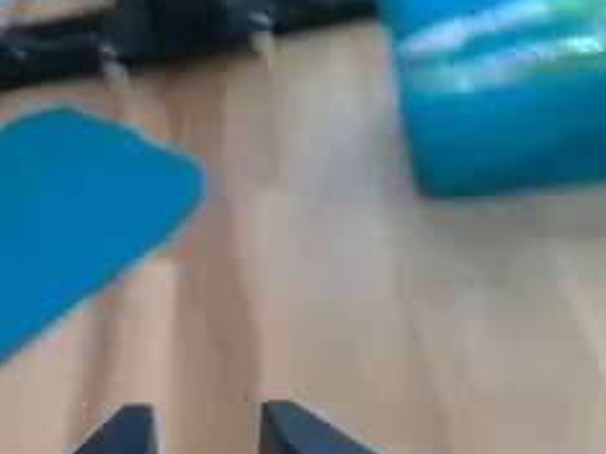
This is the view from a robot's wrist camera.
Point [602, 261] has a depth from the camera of 40.0 cm.
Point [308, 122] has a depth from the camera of 52.0 cm.
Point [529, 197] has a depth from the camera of 44.0 cm.
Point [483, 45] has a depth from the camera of 44.6 cm.
